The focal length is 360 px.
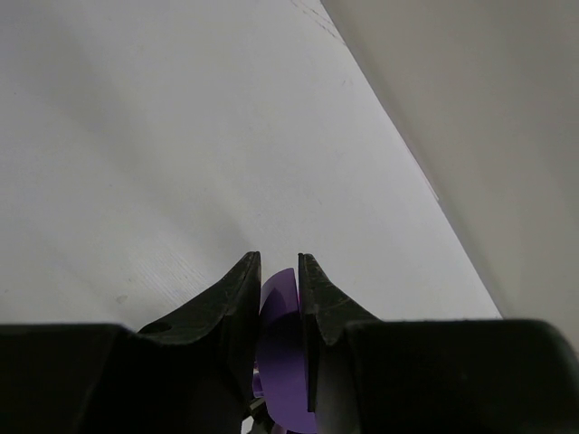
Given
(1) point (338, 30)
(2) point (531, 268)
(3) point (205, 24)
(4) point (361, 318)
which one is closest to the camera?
(4) point (361, 318)

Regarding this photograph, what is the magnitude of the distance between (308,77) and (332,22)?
0.143 meters

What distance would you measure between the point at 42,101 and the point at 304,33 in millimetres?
394

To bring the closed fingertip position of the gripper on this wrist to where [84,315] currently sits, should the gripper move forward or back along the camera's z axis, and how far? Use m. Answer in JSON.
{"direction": "forward", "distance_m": 0.175}

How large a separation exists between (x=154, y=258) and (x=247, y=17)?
0.357 m

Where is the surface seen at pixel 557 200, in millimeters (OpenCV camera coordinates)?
(497, -41, 654)

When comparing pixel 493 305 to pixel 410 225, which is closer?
pixel 410 225

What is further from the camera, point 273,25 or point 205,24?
point 273,25

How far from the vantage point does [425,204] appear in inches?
28.49

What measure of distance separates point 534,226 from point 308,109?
0.533 m

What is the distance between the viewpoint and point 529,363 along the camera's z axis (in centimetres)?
3.2

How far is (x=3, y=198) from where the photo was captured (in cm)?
29.8

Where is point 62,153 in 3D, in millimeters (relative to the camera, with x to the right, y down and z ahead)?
(-216, -65, 330)

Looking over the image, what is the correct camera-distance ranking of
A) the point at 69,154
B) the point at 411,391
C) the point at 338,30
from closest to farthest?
the point at 411,391 → the point at 69,154 → the point at 338,30

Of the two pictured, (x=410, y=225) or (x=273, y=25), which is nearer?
(x=273, y=25)

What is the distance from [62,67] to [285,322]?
0.358 metres

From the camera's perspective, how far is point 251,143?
0.468 metres

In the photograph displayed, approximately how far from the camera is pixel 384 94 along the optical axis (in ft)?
2.263

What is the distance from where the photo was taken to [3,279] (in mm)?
291

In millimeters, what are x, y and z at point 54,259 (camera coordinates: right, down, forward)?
(-213, 33, 315)

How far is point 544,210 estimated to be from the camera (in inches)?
26.85

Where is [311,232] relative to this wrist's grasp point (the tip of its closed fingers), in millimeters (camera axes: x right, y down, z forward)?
(34, -1, 365)

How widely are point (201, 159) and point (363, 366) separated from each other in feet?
1.355

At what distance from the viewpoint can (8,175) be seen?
0.302 meters

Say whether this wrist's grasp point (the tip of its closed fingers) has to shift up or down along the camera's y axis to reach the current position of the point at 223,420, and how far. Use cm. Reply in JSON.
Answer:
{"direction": "down", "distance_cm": 2.5}

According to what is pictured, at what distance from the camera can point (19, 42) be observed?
0.320m

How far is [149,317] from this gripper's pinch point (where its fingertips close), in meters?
0.265
